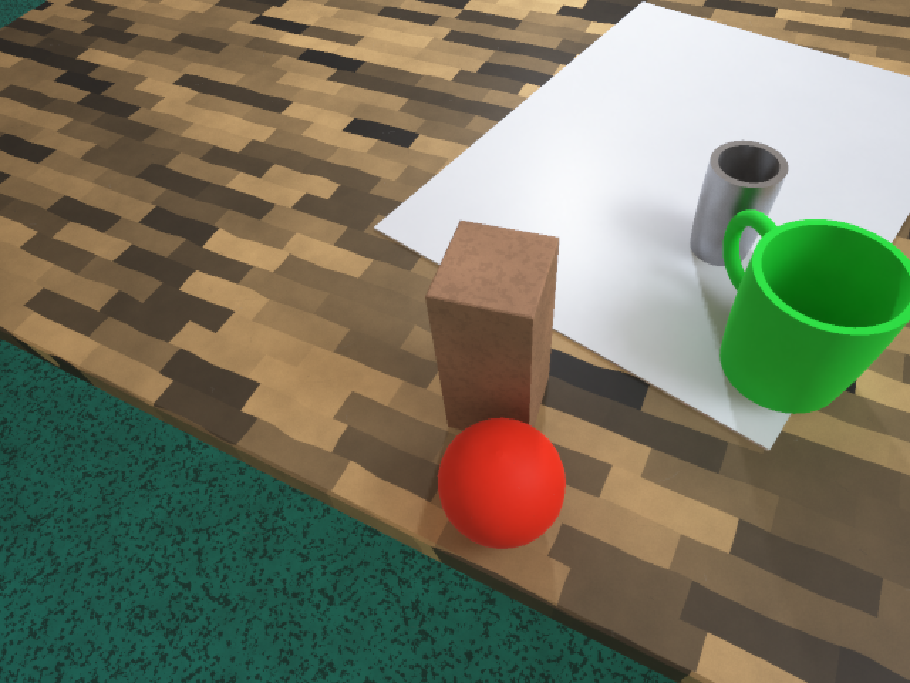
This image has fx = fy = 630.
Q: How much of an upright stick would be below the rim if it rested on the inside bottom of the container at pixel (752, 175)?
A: 6.8 centimeters
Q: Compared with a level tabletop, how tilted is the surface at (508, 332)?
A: 90°
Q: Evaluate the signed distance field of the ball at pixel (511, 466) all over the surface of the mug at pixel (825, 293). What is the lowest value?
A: 12.6 centimeters
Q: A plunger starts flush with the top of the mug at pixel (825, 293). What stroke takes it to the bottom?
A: 7.9 centimeters
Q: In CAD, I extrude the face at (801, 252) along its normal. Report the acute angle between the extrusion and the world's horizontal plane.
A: 1°
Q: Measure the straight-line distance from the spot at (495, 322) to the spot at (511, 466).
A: 7.0 centimeters
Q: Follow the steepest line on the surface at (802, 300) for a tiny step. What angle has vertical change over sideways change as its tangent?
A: 86°
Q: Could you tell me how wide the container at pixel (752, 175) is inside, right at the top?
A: 3.7 centimeters
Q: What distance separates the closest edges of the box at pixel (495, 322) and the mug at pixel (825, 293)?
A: 10.4 centimeters
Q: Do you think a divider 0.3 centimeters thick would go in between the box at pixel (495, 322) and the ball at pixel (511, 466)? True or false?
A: true
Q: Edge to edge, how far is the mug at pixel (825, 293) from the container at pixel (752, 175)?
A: 0.6 centimeters
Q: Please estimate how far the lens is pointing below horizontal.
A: 54°
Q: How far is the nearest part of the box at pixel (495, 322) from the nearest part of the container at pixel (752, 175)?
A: 14.5 centimeters
